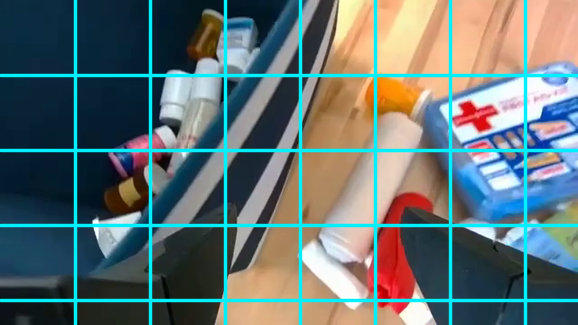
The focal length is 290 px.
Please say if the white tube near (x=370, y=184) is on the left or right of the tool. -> The white tube near (x=370, y=184) lies to the gripper's right.
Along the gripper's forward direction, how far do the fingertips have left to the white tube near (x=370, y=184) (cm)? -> In the pointing direction, the distance still to close between the jaws and the white tube near (x=370, y=184) is 18.1 cm.
